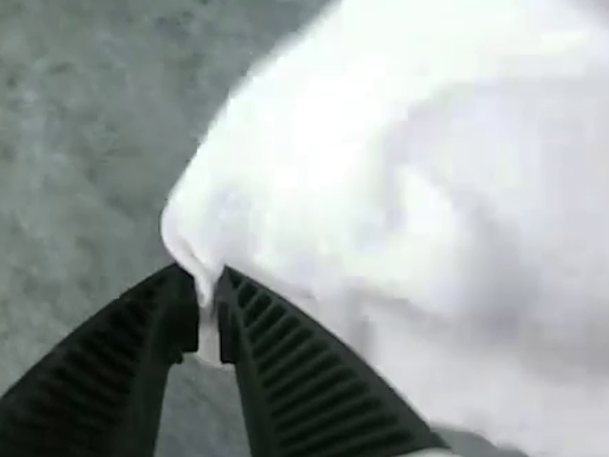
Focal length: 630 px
the depth at point (25, 281)?
1: 5.6 inches 2: 2.9 inches

1

What depth would a depth sensor at the camera report for point (106, 149)?
1: 3.2 inches 2: 4.9 inches

2

What distance separates point (39, 234) from point (246, 86)?
1: 2.3 inches 2: 4.5 inches 3: 1.1 inches

1

